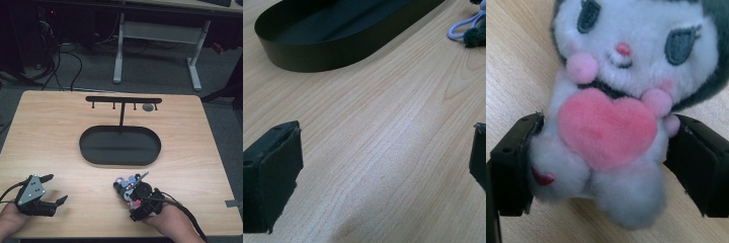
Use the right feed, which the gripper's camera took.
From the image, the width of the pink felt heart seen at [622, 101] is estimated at 3.1 cm.
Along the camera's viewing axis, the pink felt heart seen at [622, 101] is 7.0 cm out.
